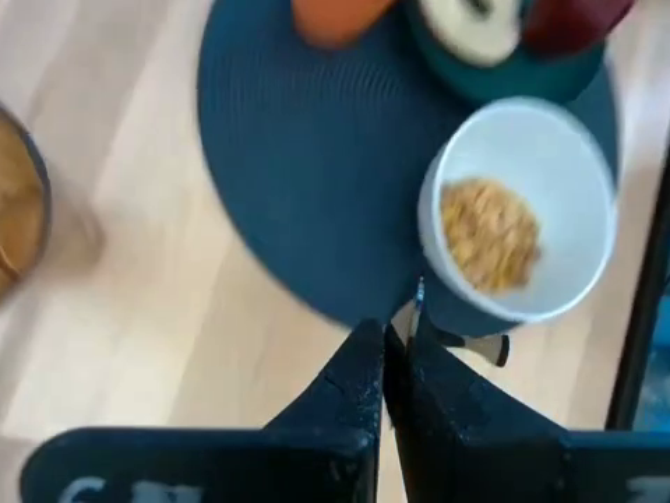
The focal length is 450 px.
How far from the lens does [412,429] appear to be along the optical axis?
79 mm

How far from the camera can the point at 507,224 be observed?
363 millimetres

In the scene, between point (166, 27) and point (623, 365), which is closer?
point (166, 27)

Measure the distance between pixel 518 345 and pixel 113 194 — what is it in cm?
35.0

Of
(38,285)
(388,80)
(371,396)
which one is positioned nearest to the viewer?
(371,396)

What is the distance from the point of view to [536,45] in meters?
0.379

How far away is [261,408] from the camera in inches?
12.97

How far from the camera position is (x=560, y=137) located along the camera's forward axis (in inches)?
13.41

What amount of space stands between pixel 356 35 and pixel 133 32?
0.166 metres

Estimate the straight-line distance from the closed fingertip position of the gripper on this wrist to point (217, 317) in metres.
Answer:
0.236

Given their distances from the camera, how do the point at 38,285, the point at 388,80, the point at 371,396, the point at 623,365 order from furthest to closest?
the point at 623,365 → the point at 388,80 → the point at 38,285 → the point at 371,396

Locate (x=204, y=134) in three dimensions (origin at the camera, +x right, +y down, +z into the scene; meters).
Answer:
(-0.094, -0.084, 0.325)

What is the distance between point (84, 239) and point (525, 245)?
32.8 cm

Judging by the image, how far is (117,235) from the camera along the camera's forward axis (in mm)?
306

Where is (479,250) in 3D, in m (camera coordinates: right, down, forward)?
(0.114, 0.000, 0.354)

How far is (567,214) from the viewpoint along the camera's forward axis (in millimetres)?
362

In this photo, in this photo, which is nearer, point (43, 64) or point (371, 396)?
point (371, 396)

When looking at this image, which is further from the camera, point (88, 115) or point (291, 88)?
point (291, 88)

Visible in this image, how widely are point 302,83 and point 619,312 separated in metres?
0.371

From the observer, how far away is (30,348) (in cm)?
28.7

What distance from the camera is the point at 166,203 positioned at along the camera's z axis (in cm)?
31.7

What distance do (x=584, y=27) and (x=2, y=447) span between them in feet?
1.639

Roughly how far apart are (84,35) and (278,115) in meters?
0.139

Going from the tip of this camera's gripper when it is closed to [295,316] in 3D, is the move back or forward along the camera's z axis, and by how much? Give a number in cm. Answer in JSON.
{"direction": "forward", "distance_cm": 23.1}

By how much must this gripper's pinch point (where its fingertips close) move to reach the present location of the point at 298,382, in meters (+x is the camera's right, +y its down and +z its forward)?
(-0.039, 0.078, 0.229)

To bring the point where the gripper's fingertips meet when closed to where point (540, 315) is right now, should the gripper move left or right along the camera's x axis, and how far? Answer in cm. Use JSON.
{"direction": "right", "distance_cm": 13.6}

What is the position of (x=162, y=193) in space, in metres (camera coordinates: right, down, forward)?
(-0.121, -0.040, 0.317)
